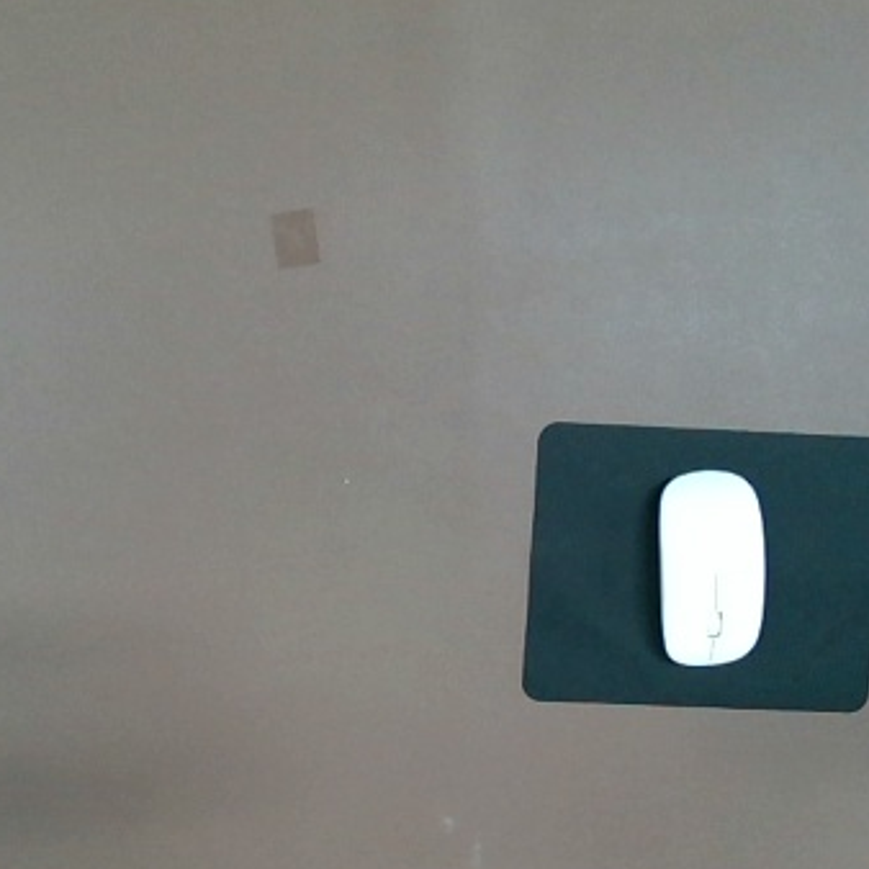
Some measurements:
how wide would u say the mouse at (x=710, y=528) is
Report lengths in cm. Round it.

A gripper closing on the mouse at (x=710, y=528) needs an opening of about 6 cm.

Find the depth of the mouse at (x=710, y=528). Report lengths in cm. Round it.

From the viewpoint of this photo, the mouse at (x=710, y=528) is 56 cm away.

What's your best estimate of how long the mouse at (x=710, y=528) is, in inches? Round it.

Physically, the mouse at (x=710, y=528) is about 4 in in length.

